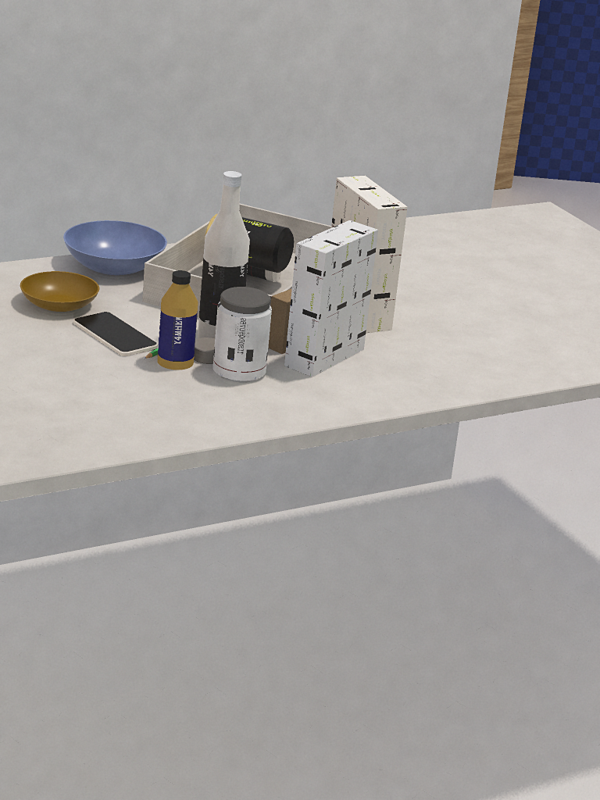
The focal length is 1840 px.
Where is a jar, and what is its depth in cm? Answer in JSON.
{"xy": [242, 334], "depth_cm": 299.5}
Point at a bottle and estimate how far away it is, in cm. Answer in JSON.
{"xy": [177, 324], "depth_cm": 302.3}
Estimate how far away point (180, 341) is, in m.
3.037
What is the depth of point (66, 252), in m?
3.717
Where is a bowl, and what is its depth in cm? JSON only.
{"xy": [114, 245], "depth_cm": 348.6}
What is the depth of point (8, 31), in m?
3.451
